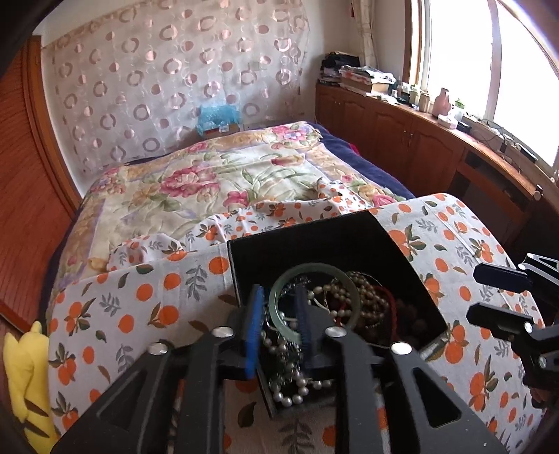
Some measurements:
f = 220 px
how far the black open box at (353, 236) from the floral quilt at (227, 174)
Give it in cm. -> 80.3 cm
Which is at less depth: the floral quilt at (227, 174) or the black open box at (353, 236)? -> the black open box
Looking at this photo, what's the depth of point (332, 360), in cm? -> 6.7 cm
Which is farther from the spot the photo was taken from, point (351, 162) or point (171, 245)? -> point (351, 162)
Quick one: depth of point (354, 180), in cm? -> 82.6 cm
